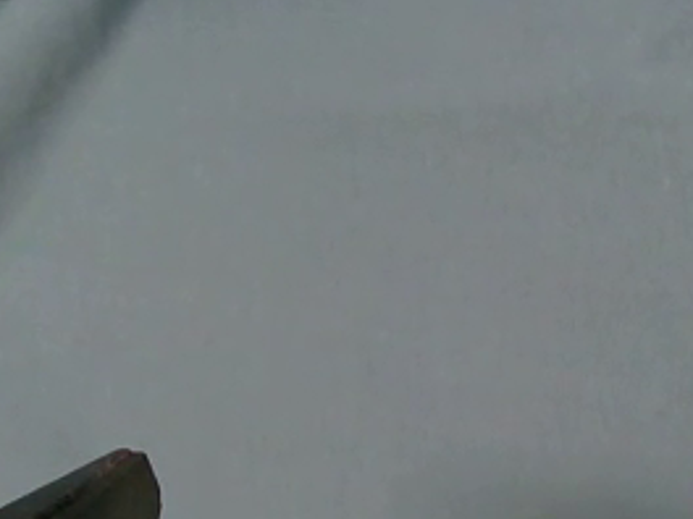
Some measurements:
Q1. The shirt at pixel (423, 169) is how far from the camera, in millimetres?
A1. approximately 266 millimetres

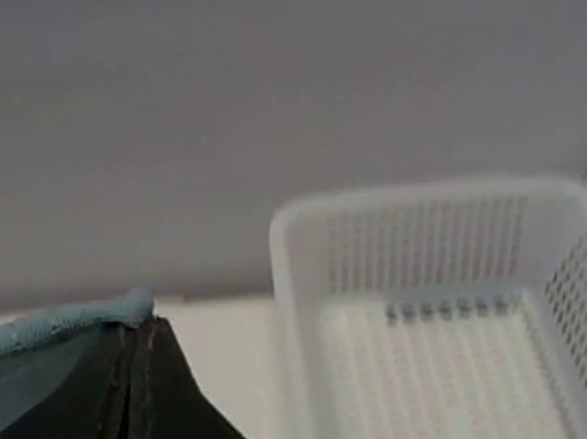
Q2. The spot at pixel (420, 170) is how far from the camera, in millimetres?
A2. approximately 706 millimetres

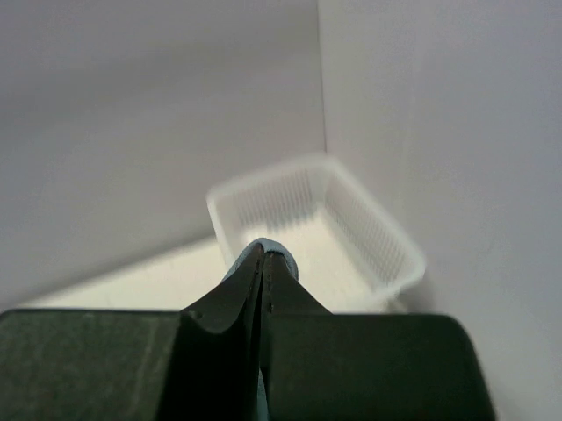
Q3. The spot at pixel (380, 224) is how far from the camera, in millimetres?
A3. approximately 547 millimetres

